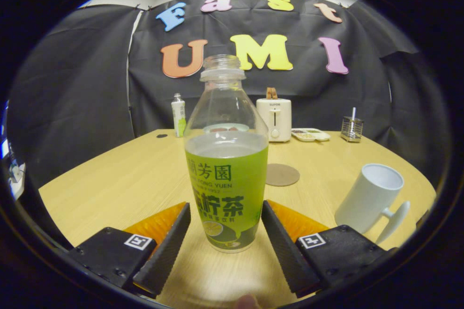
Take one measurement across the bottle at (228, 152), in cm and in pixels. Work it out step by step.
Real size ~ 5.6 cm
Edge pixels: (186, 155), (268, 151)
Size in pixels = sqrt((268 - 186)**2 + (155 - 151)**2) = 82 px
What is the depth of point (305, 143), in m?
0.48
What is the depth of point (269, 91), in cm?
52.6
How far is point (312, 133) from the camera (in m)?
0.56
